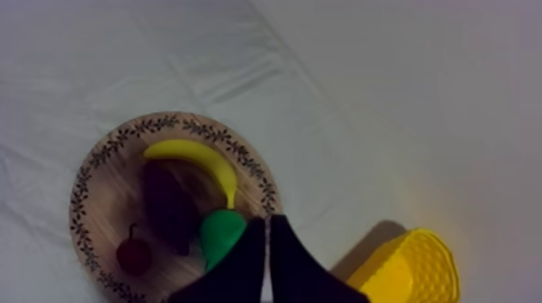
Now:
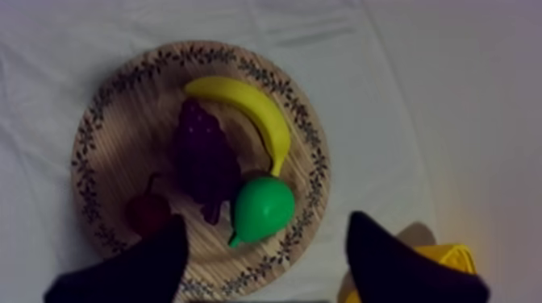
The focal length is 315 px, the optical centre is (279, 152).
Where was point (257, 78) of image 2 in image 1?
[199, 133]
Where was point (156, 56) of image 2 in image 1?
[118, 134]
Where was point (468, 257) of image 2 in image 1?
[436, 239]
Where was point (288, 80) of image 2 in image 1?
[225, 128]
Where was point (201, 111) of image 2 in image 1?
[157, 169]
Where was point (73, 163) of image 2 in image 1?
[72, 227]
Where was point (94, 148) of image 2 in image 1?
[85, 214]
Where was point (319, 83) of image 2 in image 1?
[255, 123]
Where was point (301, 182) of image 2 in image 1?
[255, 209]
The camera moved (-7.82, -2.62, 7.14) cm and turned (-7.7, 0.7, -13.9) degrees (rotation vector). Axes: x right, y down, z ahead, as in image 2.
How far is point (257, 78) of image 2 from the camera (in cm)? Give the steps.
Same point in image 1: (199, 133)
Lens distortion: small
Without the rotation = (199, 133) rotated by (7.7, -0.7, 13.9) degrees = (205, 70)
Disparity in x = 205 - 257 = -52 px
Pixels from centre = 205 - 279 = -74 px
Depth = (focal length * move right - pixels from centre * move ahead) / disparity = (315 * (-7.82) - (-74) * 7.14) / (-52) = (-2463.3 - (-528.36)) / (-52) = -1934.94 / (-52) = 37.2 cm
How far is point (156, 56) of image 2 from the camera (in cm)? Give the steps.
Same point in image 1: (118, 134)
Lens distortion: too large to triangulate
Depth by eye ≈ 32.5 cm
